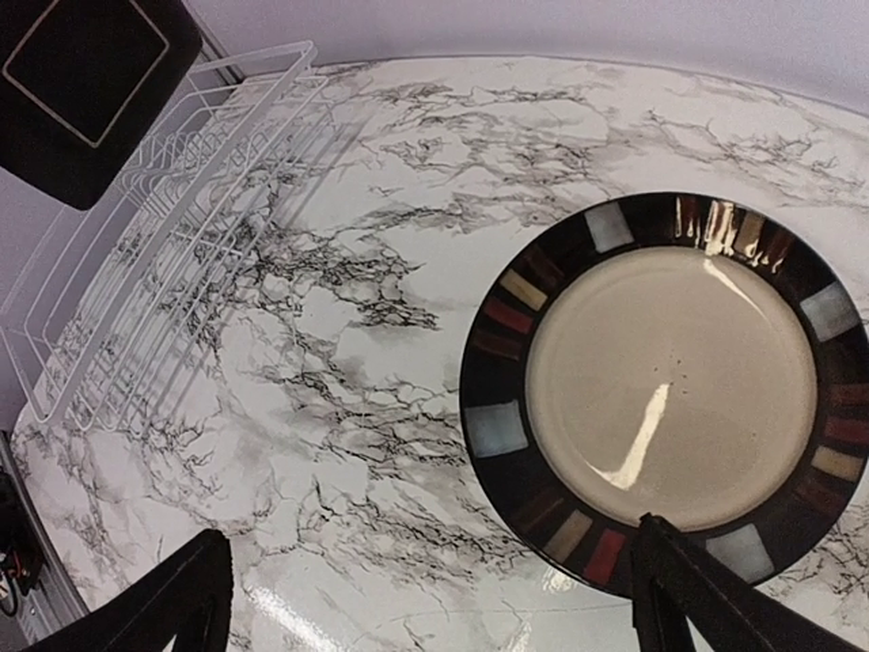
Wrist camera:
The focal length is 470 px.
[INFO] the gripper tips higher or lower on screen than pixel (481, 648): Higher.
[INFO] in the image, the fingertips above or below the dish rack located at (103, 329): Below.
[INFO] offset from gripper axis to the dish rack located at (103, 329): 24.0 cm to the left; 4.7 cm down.
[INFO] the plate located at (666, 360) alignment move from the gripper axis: 12.7 cm to the right; 2.8 cm down.
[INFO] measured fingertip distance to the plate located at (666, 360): 18.3 cm.
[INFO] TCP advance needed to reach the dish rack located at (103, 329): 20.4 cm.
